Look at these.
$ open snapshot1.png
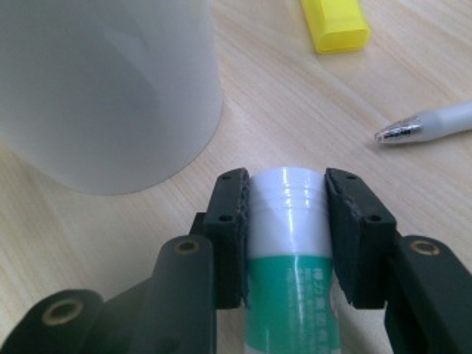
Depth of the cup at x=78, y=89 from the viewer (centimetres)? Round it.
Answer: 8 centimeters
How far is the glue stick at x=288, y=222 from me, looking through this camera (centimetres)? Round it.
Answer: 8 centimeters
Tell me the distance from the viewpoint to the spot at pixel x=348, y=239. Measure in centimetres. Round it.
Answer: 8 centimeters
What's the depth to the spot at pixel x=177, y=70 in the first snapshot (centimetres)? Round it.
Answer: 9 centimeters
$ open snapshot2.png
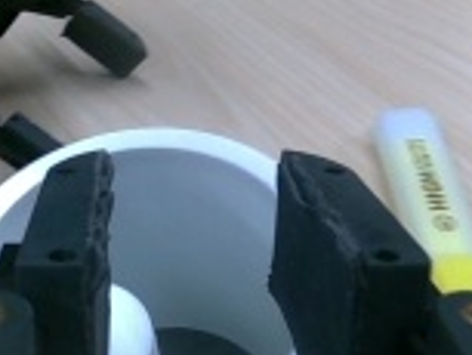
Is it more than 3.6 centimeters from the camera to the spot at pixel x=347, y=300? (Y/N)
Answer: Y
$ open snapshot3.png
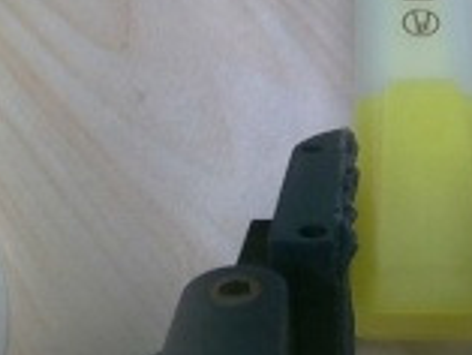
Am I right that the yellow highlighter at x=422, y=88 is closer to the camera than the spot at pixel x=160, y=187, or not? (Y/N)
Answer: Y
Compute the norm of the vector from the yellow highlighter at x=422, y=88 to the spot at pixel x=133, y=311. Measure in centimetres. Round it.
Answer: 6 centimeters
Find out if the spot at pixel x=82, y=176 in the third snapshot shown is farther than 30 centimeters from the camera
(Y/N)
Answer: N
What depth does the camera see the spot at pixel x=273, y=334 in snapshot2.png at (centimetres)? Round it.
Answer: 21 centimeters
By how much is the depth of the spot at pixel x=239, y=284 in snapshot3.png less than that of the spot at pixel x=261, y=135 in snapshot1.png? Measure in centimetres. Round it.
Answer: 6 centimeters
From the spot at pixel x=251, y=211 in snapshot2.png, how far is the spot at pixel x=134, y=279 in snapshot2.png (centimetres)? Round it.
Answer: 5 centimeters
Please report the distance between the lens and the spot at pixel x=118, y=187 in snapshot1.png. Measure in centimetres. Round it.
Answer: 12 centimeters
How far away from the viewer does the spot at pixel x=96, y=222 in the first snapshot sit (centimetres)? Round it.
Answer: 12 centimeters
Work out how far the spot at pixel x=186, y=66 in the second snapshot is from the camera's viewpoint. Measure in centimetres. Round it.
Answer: 35 centimeters
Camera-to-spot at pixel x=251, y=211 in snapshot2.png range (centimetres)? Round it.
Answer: 17 centimeters
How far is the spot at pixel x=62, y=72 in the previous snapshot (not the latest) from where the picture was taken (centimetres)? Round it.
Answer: 35 centimeters
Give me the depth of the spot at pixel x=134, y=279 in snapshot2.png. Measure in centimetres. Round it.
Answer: 20 centimeters
